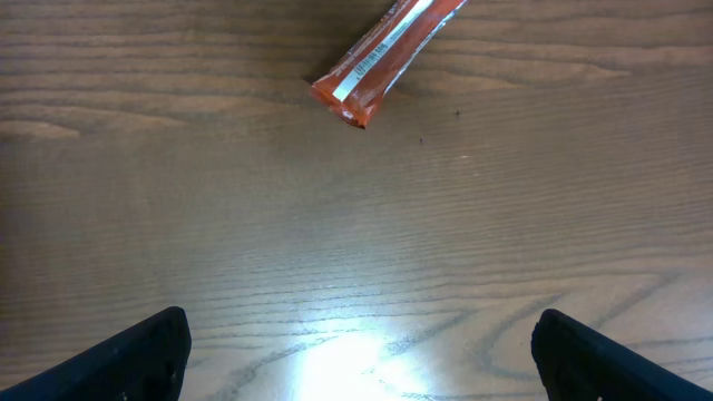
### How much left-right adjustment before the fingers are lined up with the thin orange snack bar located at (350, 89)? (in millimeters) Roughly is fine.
left by 6

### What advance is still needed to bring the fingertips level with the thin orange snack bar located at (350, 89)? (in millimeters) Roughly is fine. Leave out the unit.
198

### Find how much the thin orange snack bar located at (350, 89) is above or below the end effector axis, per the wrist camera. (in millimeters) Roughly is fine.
up by 30

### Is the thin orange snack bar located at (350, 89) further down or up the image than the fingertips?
up

